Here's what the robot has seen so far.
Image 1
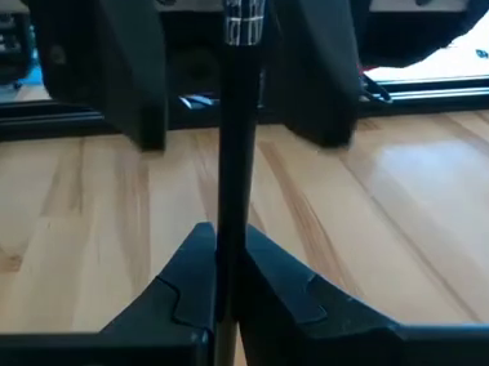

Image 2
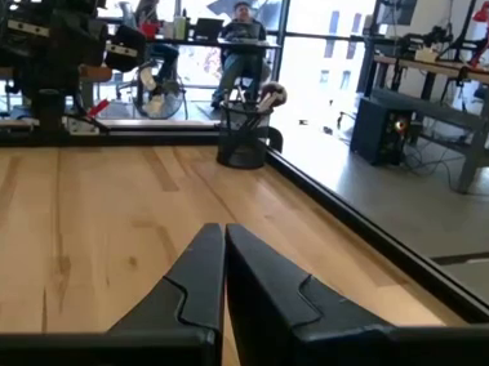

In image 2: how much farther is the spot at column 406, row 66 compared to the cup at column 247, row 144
291.6 cm, approximately.

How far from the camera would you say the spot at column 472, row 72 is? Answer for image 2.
The spot at column 472, row 72 sits about 301.1 cm away.

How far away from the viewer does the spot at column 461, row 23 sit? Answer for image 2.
Its depth is about 386.0 cm.

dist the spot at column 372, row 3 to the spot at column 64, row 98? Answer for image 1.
It's about 9.9 cm.

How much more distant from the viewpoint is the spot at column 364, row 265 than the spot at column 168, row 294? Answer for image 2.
40.2 cm more distance.

